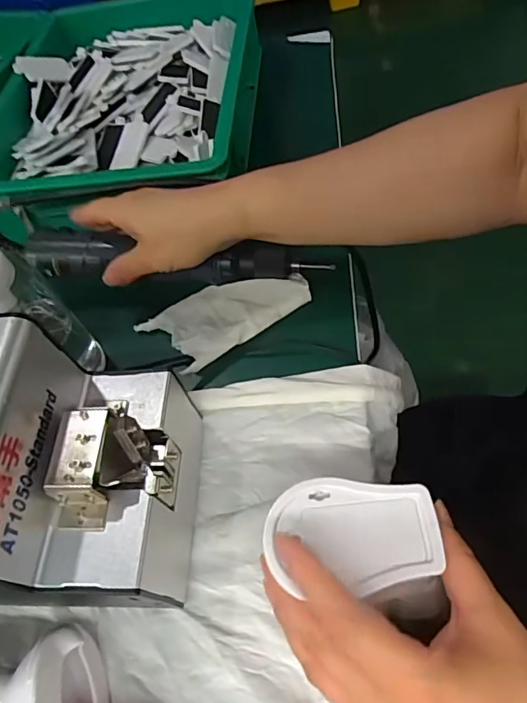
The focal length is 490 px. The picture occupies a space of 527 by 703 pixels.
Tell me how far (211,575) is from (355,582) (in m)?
0.11

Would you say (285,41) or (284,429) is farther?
(285,41)

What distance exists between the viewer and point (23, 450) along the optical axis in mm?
249

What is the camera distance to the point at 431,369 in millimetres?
1104

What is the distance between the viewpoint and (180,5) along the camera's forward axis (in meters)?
0.59

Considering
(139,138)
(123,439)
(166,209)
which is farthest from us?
(139,138)

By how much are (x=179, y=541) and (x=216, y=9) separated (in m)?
0.59

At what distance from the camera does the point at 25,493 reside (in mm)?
247

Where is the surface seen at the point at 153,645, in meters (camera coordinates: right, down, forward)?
(-0.066, 0.176, 0.297)

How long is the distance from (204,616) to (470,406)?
1.162 ft

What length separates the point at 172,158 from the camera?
50.1cm

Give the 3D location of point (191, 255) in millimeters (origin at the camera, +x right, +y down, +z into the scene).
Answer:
(-54, -73, 374)

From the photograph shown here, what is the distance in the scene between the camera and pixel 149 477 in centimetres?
27.7

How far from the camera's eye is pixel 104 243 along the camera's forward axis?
0.42 m

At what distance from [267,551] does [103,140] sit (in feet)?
1.53

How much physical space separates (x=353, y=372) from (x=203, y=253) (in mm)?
144

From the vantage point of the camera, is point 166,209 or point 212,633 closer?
point 212,633

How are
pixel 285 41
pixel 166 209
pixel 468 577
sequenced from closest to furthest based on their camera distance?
pixel 468 577, pixel 166 209, pixel 285 41

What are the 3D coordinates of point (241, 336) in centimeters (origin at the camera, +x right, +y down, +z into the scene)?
(-1.7, -1.2, 39.5)

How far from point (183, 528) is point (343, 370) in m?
0.16

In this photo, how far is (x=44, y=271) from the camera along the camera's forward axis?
0.43m

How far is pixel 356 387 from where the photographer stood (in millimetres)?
359

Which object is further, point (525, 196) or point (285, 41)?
point (285, 41)
